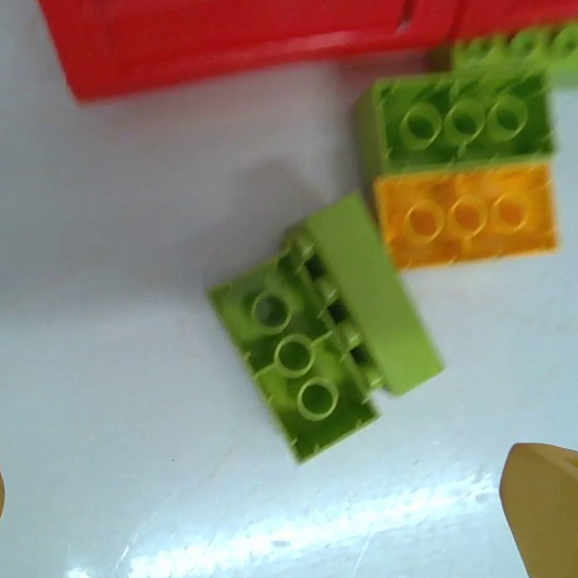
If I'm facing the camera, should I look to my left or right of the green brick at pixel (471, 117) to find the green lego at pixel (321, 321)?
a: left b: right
b
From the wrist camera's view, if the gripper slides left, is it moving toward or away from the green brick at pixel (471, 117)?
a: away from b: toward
a
